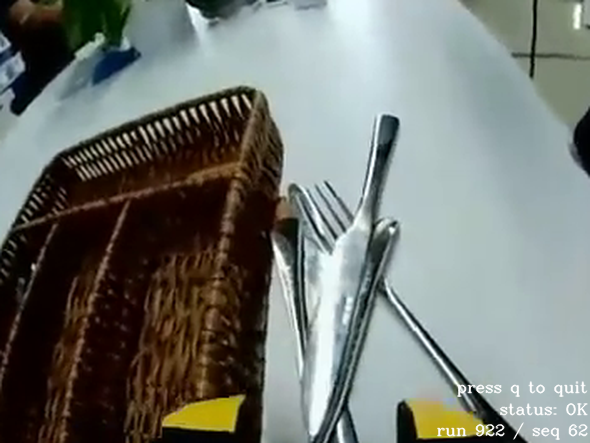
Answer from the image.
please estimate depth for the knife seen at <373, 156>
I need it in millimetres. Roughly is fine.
241 mm
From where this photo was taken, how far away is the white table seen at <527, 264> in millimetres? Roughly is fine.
161 mm
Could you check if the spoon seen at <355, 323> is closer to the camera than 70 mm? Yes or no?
no
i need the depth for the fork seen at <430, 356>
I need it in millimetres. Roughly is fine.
151 mm
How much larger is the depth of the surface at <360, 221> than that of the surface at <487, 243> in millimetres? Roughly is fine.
31 mm
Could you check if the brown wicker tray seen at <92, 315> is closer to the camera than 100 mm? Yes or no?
no
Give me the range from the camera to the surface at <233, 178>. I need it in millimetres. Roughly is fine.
189 mm
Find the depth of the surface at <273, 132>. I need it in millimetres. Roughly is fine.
255 mm
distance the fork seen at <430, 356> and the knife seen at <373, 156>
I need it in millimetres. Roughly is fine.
143 mm
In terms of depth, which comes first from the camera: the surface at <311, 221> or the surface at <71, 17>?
the surface at <311, 221>
